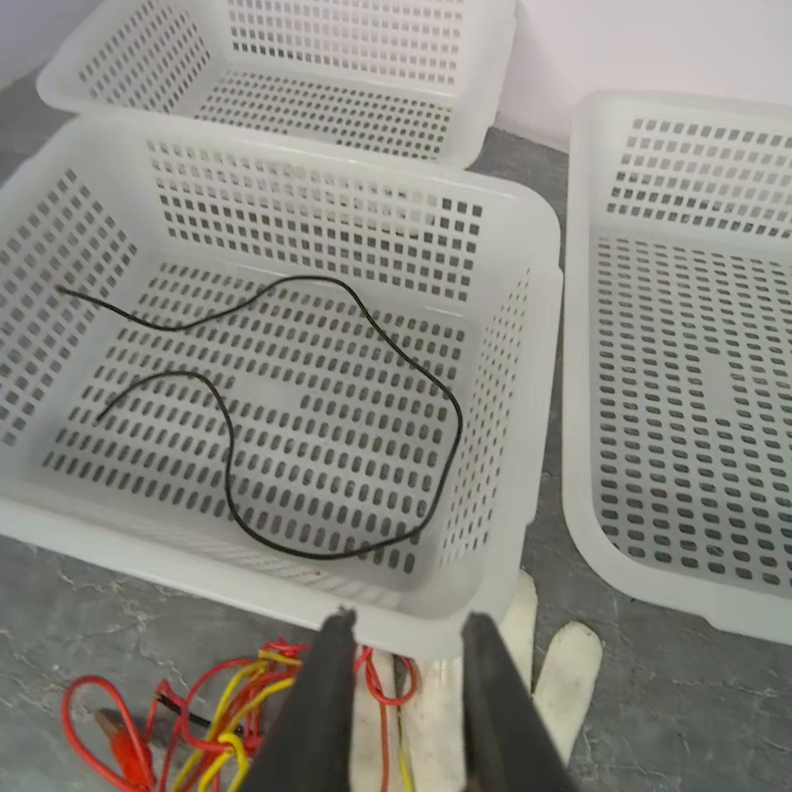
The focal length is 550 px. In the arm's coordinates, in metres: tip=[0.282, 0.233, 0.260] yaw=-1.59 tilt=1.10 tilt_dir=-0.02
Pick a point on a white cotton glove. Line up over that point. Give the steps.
White cotton glove: at (565, 687)
Going straight down, the gripper lands at: (400, 727)
Offset right in the image: about 0.089 m
Offset up in the image: about 0.016 m
Image right, in the arm's axes = (cos(yaw), sin(yaw)) = (cos(-1.59), sin(-1.59)) = (-0.019, -1.000)
Image up, in the arm's axes = (-sin(yaw), cos(yaw)) = (1.000, -0.019)
Move = offset right * image right + offset up * image up = 0.089 * (-0.019, -1.000) + 0.016 * (1.000, -0.019) = (0.014, -0.089) m
Target = tip + move = (0.282, 0.233) + (0.014, -0.089) = (0.296, 0.144) m
Length of the move = sqrt(0.014^2 + (-0.089)^2) = 0.090 m
Lined up before moving (within 0.02 m)? 0.090 >= 0.02, so no
